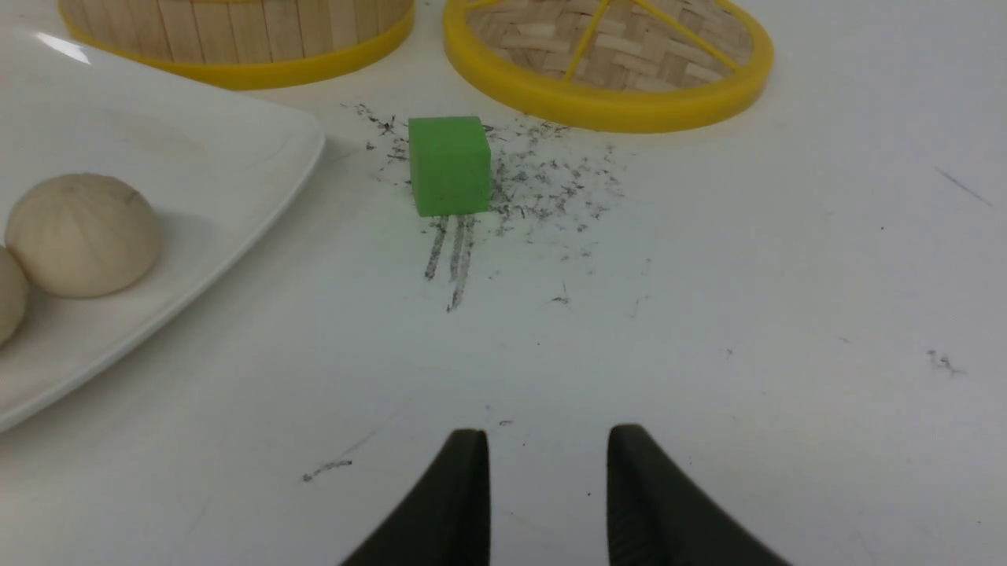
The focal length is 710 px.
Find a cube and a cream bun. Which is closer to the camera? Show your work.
Cube: at (449, 164), depth ≈ 33.0 cm
Cream bun: at (83, 233), depth ≈ 26.1 cm
Comparison: 26.1 < 33.0
Closer: cream bun
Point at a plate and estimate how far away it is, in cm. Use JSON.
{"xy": [197, 156], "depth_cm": 35.5}
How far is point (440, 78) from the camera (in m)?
0.448
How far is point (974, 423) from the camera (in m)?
0.275
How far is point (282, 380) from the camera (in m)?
0.266
